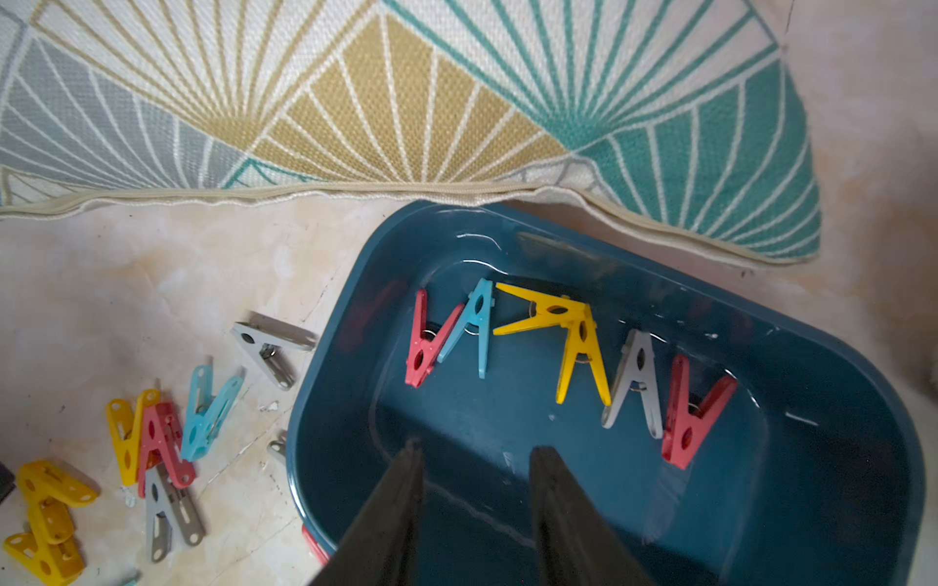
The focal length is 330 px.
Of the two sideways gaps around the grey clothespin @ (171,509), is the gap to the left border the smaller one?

yes

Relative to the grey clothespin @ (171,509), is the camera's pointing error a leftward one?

no

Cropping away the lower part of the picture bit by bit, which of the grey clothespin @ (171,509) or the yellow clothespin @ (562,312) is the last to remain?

the yellow clothespin

